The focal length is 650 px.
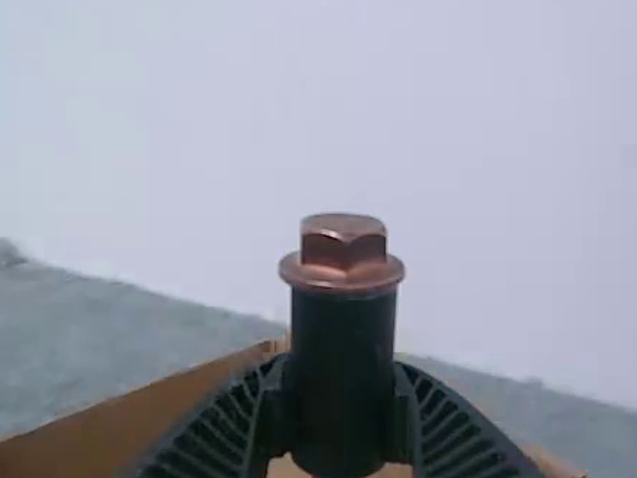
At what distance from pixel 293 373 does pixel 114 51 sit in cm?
44.3

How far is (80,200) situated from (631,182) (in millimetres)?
415

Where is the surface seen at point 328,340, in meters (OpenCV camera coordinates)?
(0.002, 0.017, 0.109)

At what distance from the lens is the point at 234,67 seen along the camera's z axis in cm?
47.3

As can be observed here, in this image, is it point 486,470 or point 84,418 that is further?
point 84,418

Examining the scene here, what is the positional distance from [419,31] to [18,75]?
320 mm

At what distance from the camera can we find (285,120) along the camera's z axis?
18.56 inches

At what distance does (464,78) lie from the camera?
42.2 cm

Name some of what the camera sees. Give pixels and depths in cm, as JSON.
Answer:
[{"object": "copper bolt", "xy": [343, 251], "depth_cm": 10.6}, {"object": "black sleeve", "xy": [340, 360], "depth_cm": 11.1}]

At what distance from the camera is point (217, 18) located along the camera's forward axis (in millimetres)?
467

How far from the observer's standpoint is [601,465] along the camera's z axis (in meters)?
0.39

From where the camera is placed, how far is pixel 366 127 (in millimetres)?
453

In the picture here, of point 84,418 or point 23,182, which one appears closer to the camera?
point 84,418

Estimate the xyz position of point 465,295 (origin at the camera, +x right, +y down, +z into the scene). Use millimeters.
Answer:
(106, 41, 460)

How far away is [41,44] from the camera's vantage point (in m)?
0.52

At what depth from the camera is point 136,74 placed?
1.642 ft

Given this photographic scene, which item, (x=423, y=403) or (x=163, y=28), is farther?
(x=163, y=28)

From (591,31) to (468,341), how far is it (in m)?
0.23
